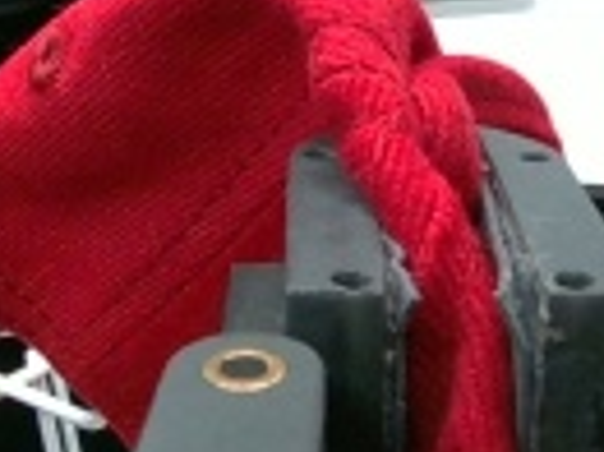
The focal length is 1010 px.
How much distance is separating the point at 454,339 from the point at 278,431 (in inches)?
1.05

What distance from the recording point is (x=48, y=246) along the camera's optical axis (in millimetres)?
160

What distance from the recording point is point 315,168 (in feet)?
0.377

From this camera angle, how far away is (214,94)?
0.148 m

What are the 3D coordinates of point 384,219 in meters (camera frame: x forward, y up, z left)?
(0.094, 0.001, -0.008)

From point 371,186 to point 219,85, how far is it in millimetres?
56

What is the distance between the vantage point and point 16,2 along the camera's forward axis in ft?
4.904

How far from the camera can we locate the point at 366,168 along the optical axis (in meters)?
0.098

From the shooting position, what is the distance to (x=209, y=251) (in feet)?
0.502

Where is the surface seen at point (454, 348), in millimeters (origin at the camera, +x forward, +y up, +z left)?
(89, -11, -14)

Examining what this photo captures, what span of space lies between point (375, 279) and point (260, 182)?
0.067m

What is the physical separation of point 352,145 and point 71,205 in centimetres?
7.0

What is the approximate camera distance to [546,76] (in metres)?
1.419

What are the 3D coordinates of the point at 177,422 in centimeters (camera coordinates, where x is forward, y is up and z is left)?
(6.9, -1.3, 0.8)

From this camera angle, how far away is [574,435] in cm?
8.5

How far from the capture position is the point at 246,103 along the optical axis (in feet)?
0.482
